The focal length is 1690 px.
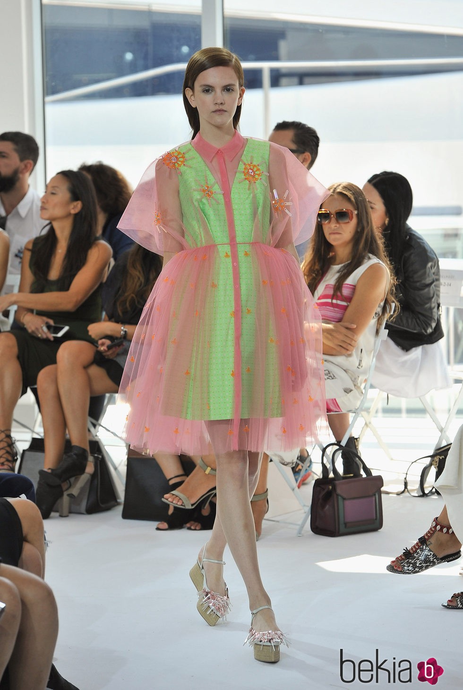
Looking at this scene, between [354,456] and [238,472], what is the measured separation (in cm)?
236

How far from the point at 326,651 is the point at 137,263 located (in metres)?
3.50

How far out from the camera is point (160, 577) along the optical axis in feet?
18.9

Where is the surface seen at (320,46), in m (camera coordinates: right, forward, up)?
(0.57, 10.92, 1.93)

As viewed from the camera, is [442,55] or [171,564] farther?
[442,55]

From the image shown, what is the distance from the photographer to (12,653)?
123 inches

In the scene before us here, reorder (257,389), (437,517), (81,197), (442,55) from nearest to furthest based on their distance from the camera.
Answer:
1. (257,389)
2. (437,517)
3. (81,197)
4. (442,55)

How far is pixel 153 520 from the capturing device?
23.8 feet

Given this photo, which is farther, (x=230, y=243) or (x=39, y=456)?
(x=39, y=456)

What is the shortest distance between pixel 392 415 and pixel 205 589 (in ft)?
21.7

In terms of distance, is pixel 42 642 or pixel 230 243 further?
pixel 230 243

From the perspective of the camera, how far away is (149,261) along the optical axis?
770cm

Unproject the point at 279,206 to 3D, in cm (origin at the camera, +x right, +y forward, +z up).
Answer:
(14, 485, 40)

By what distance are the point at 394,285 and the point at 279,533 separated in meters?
1.65

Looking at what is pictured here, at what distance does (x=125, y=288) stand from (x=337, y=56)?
3.70 metres

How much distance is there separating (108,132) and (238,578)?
6499 mm

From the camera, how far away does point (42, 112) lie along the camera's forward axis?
1178 cm

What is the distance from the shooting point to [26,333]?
810 cm

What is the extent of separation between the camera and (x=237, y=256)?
470cm

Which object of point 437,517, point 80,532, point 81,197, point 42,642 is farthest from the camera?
point 81,197

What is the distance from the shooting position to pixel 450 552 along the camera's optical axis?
536 centimetres

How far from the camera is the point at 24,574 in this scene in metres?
3.12

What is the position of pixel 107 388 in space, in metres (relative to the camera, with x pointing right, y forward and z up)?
(-0.58, 7.81, -0.20)
